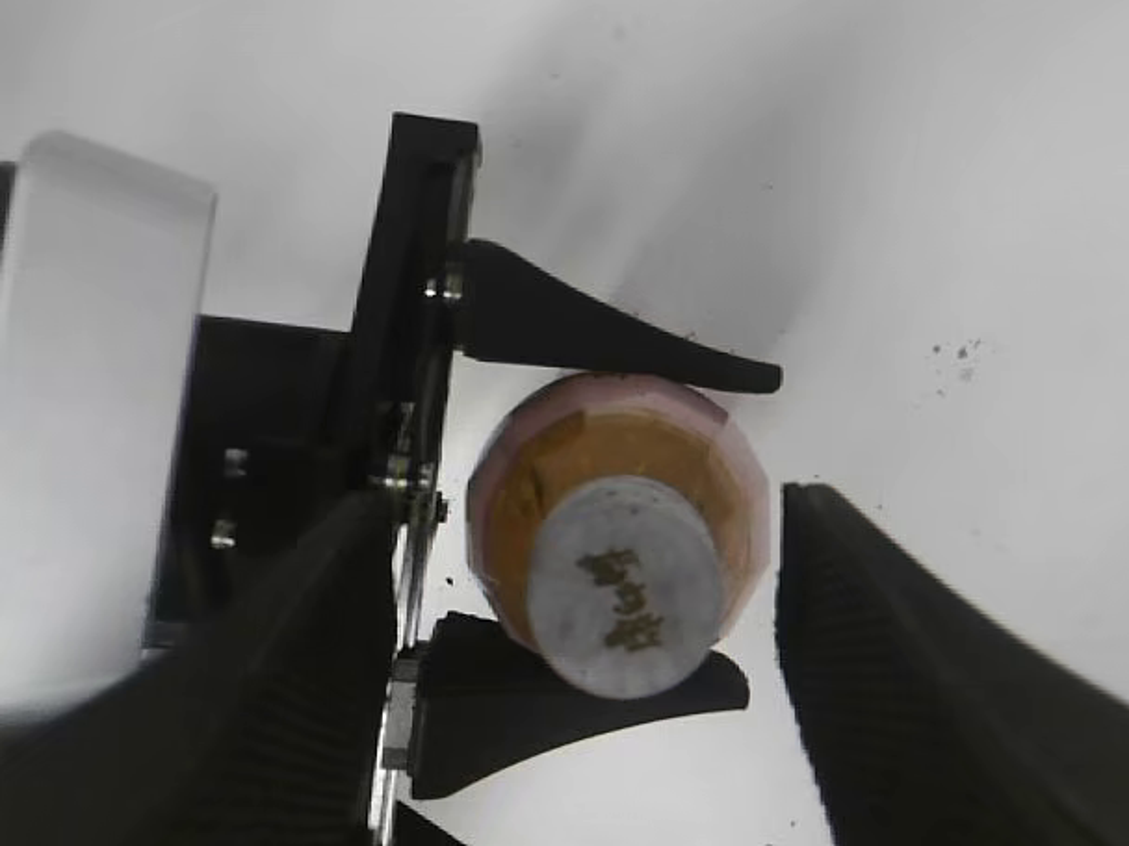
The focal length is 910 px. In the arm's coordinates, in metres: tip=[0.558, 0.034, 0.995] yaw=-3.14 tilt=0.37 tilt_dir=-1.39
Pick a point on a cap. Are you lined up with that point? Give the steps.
Cap: at (622, 589)
Where the gripper would land: (592, 546)
Offset right in the picture ≈ 0.004 m
Offset up in the picture ≈ -0.006 m
Picture right, in the arm's axes = (cos(yaw), sin(yaw)) = (cos(-3.14), sin(-3.14)) = (-1.000, -0.002)
Picture up, in the arm's axes = (-sin(yaw), cos(yaw)) = (0.002, -1.000)
Move = offset right * picture right + offset up * picture up = 0.004 * (-1.000, -0.002) + (-0.006) * (0.002, -1.000) = (-0.004, 0.006) m
Target = tip + move = (0.558, 0.034) + (-0.004, 0.006) = (0.554, 0.040) m
Distance to move = sqrt((-0.004)^2 + 0.006^2) = 0.007 m
Lined up (within 0.02 m)? 0.007 < 0.02, so yes
